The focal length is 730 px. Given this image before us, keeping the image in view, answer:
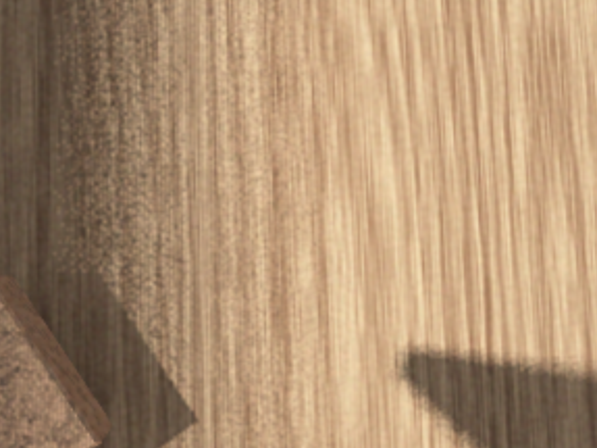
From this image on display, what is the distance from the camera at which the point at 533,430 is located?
0.184m

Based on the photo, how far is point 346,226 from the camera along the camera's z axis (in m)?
0.182

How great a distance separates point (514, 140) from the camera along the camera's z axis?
0.190 m

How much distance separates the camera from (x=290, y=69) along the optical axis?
0.184 metres

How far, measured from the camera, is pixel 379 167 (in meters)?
0.185
